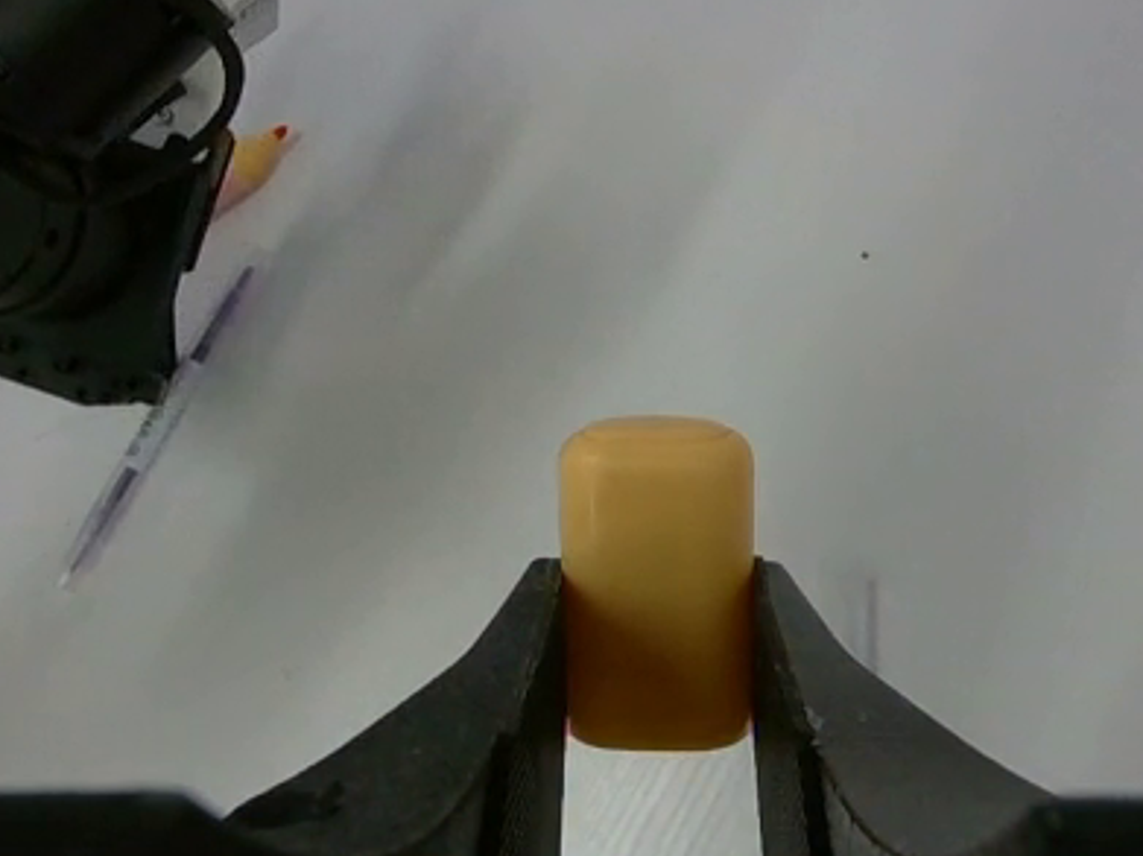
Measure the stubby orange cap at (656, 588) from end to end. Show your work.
Physical size: about 4.0 cm
Edge pixels: (656, 419), (656, 752)
Apparent size = 752 - 419 = 333 px
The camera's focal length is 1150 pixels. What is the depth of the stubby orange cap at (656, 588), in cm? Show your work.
Distance from the camera = focal length * physical size / apparent size = 1150 * 4.0 / 333 = 13.8 cm
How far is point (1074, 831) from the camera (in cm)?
3.8
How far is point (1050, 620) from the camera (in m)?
0.341
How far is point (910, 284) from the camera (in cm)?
39.0
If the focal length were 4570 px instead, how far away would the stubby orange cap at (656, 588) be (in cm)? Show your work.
Distance from the camera = focal length * physical size / apparent size = 4570 * 4.0 / 333 = 54.9 cm
